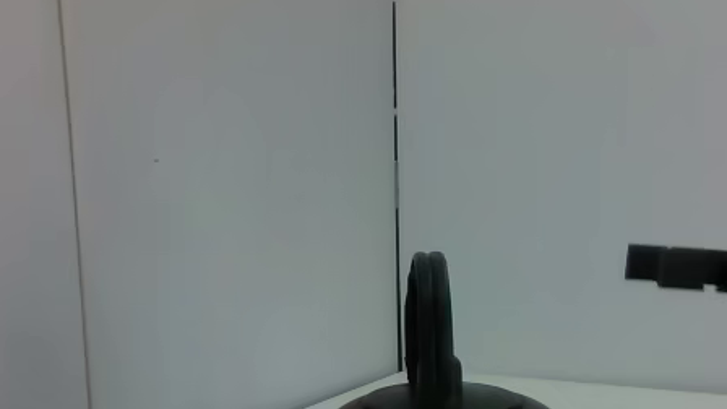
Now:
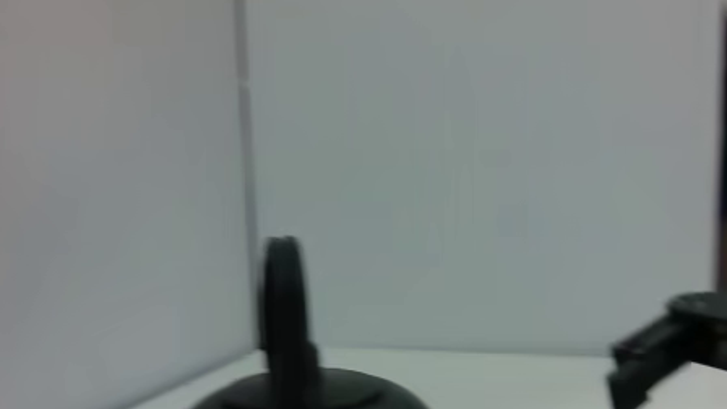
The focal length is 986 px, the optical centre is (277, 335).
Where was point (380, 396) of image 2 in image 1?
out of view
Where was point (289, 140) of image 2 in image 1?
[440, 166]
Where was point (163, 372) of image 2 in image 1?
[307, 386]
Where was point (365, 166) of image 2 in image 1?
[516, 193]
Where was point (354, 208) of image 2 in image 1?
[502, 234]
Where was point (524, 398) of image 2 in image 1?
out of view
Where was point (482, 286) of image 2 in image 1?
[633, 316]
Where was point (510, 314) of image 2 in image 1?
[662, 345]
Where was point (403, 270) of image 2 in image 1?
[550, 297]
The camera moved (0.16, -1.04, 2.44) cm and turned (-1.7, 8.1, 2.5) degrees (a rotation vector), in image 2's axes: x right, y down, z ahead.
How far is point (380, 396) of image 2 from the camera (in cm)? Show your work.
In image 1: out of view, so can't triangulate
Depth by eye ~ 43.3 cm
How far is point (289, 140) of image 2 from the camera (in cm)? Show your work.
In image 1: (440, 166)
Lens distortion: small
Corrected for the turn = (440, 166) rotated by (1.7, -8.1, -2.5) degrees = (292, 134)
Shift in y = 134 - 140 = -6 px, too small to triangulate
Depth by eye ~ 92.5 cm
